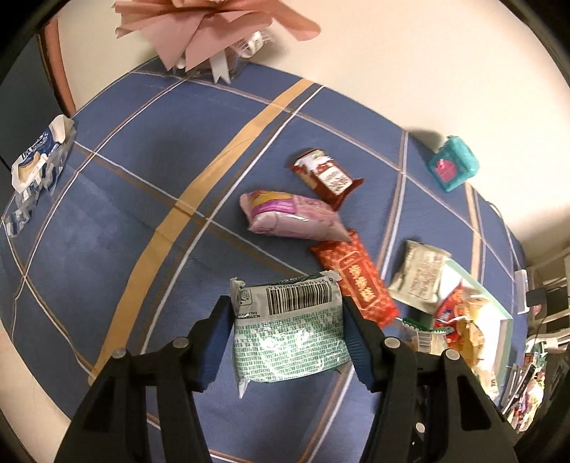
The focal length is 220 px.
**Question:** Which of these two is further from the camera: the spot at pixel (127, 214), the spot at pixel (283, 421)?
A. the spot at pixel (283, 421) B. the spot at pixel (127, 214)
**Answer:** B

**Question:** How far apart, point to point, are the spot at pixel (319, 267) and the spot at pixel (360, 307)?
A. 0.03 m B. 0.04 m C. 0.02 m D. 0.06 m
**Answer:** D

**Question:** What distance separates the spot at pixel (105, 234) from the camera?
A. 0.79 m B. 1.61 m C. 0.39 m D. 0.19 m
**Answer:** D

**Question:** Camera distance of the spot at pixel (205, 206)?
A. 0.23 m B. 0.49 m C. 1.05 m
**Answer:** A

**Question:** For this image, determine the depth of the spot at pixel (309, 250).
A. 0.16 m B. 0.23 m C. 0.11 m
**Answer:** B

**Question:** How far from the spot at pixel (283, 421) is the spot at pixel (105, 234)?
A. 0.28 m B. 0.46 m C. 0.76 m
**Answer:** A

